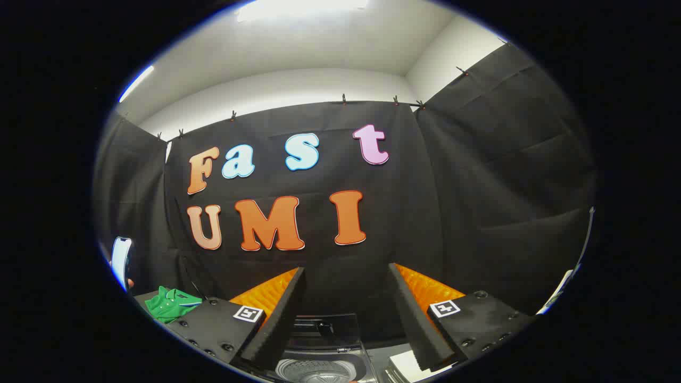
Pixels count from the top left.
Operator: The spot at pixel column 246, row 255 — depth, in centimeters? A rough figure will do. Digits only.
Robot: 81
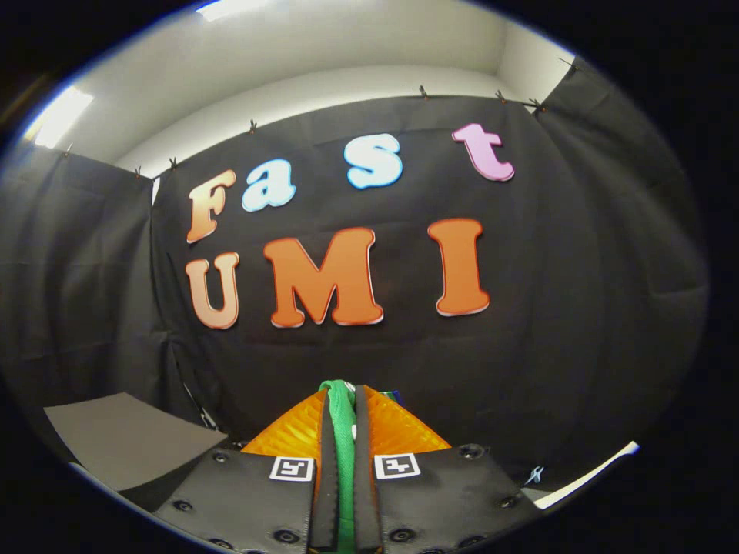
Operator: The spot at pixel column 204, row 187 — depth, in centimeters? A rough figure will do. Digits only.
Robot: 91
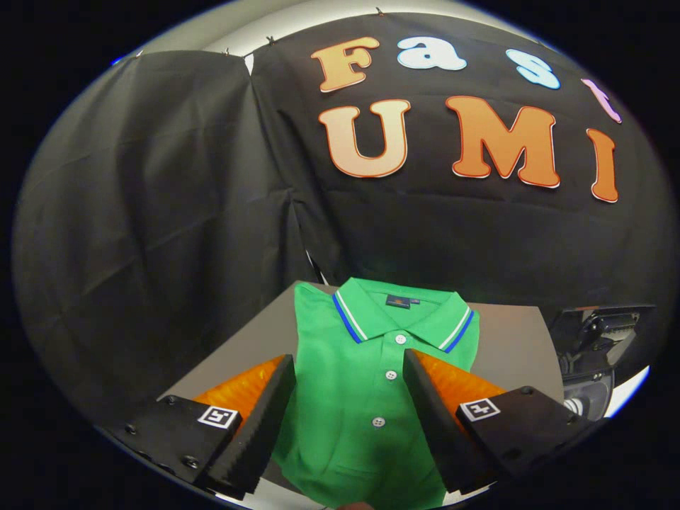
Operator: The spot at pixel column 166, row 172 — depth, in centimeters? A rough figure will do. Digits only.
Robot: 46
